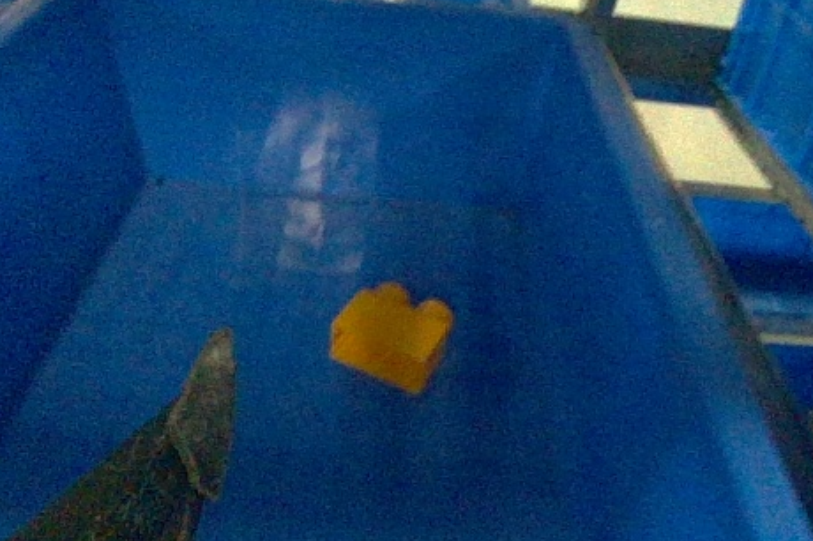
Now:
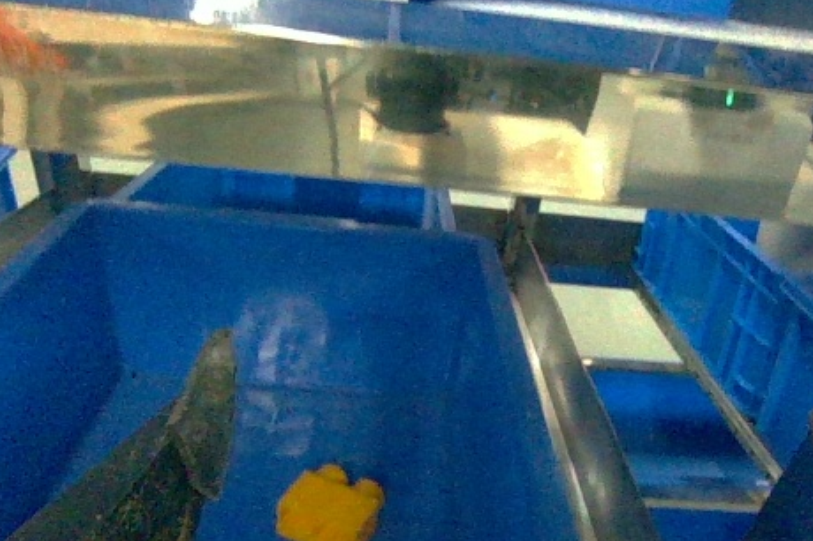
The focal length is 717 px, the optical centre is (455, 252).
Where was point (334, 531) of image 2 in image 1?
[398, 356]
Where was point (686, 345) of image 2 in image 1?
[779, 168]
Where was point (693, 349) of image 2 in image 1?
[789, 171]
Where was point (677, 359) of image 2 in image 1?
[763, 184]
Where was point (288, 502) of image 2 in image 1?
[343, 324]
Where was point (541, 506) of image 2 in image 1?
[689, 333]
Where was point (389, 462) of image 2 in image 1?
[458, 282]
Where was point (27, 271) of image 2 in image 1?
[11, 41]
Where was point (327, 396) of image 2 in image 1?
[381, 211]
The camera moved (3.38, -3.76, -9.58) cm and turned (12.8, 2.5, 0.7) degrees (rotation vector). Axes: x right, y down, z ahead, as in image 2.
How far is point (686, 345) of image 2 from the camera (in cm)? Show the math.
Same point in image 1: (779, 168)
Lens distortion: small
Corrected for the turn = (779, 168) rotated by (-12.8, -2.5, -0.7) degrees = (741, 325)
Shift in x = 741 - 686 = 55 px
Pixels from centre = 741 - 455 = 286 px
Depth = (focal length × move right - pixels from centre × move ahead) / shift = (717 × 3.38 - 286 × (-9.58)) / 55 = (2423.46 - (-2739.88)) / 55 = 5163.34 / 55 = 93.9 cm
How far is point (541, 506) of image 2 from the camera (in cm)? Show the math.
Same point in image 1: (689, 333)
Lens distortion: small
Corrected for the turn = (689, 333) rotated by (-12.8, -2.5, -0.7) degrees = (668, 497)
Shift in x = 668 - 541 = 127 px
Pixels from centre = 668 - 455 = 213 px
Depth = (focal length × move right - pixels from centre × move ahead) / shift = (717 × 3.38 - 213 × (-9.58)) / 127 = (2423.46 - (-2040.54)) / 127 = 4464 / 127 = 35.1 cm
